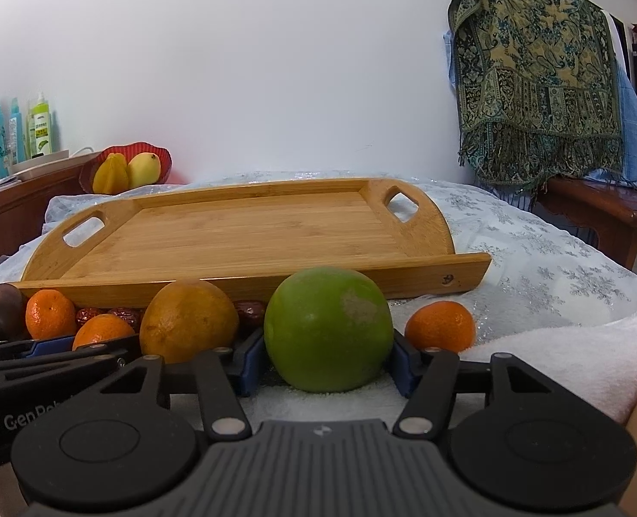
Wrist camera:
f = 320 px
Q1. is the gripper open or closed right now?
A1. it's open

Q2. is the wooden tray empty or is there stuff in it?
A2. looks empty

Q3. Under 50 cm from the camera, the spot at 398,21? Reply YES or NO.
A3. NO

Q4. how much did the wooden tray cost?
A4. can't tell from the photo

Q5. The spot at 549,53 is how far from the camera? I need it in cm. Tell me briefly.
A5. About 52.5 cm.

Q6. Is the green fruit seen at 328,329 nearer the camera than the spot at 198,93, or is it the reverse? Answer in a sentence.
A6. The green fruit seen at 328,329 is the nearer one.

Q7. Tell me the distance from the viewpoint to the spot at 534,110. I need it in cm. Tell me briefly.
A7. Roughly 57.2 cm.

